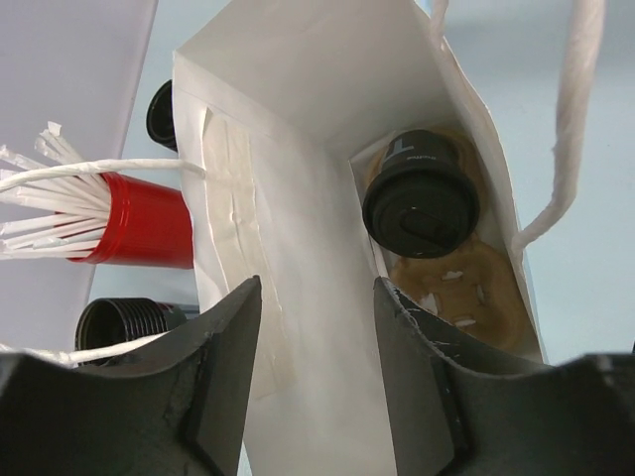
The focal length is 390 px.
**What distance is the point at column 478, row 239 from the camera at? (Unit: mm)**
330

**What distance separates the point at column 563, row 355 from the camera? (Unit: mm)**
325

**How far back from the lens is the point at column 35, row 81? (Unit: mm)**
541

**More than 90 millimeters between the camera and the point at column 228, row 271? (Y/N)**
Y

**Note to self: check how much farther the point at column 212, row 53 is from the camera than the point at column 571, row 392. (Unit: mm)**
167

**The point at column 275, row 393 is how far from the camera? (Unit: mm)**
189

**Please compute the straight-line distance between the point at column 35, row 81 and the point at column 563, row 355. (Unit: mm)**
721

